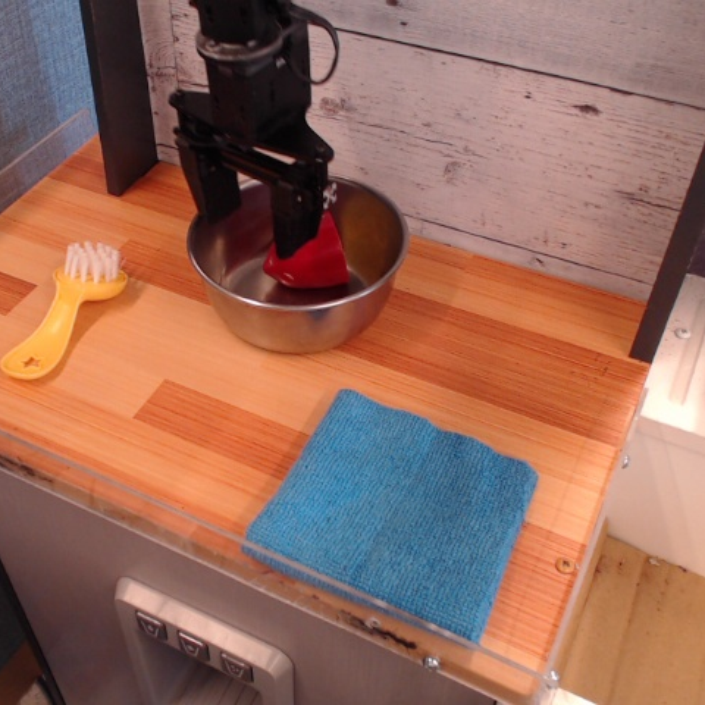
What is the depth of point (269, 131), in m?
0.432
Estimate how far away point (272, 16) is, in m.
0.398
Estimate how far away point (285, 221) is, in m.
0.441
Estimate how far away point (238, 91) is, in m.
0.412
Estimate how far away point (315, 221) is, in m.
0.464
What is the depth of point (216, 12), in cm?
39.0
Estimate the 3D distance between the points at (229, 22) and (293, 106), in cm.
5.9
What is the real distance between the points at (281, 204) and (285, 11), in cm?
8.9
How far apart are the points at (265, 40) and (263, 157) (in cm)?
6.4
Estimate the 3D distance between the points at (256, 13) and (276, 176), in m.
0.081
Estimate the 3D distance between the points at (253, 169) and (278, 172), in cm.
1.7
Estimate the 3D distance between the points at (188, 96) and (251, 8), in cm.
8.6
